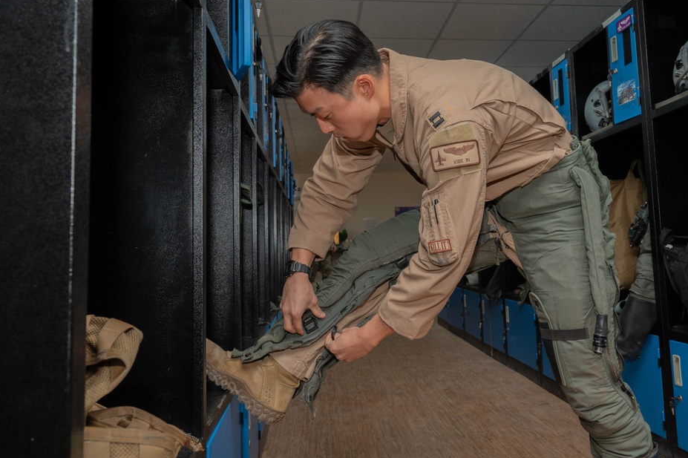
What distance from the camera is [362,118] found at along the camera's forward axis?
1.04 meters

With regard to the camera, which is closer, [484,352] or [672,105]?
[672,105]

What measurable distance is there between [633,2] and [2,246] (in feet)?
7.69

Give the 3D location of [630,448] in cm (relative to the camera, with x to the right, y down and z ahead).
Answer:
(70, 53, 109)

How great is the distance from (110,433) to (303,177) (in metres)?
9.23

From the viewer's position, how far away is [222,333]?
1.17m

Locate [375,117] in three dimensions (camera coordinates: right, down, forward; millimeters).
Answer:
(74, -265, 1062)

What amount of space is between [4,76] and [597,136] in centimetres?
238

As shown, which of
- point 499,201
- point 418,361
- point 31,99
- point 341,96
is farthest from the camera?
point 418,361

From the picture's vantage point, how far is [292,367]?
3.60ft

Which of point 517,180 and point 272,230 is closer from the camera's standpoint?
point 517,180

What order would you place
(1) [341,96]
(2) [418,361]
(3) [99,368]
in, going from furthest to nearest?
1. (2) [418,361]
2. (1) [341,96]
3. (3) [99,368]

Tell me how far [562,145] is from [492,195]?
8.5 inches

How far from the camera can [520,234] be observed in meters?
1.19

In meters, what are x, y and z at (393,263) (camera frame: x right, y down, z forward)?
(0.13, 0.09, 1.18)

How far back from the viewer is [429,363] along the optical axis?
10.4 ft

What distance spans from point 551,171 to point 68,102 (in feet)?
3.51

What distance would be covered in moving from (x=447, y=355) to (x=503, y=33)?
2.72m

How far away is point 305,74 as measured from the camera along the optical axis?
1.00 meters

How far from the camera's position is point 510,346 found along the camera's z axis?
3.05m

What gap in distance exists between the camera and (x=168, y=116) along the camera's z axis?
758 mm

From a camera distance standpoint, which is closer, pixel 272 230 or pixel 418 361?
pixel 272 230

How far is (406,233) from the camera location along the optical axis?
120 centimetres
